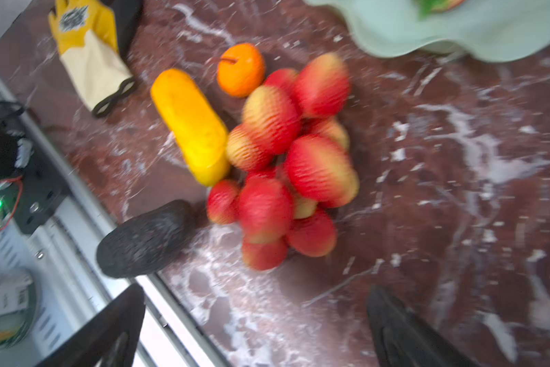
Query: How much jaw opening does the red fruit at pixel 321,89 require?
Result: 3.4 centimeters
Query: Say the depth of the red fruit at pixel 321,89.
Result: 13.8 centimeters
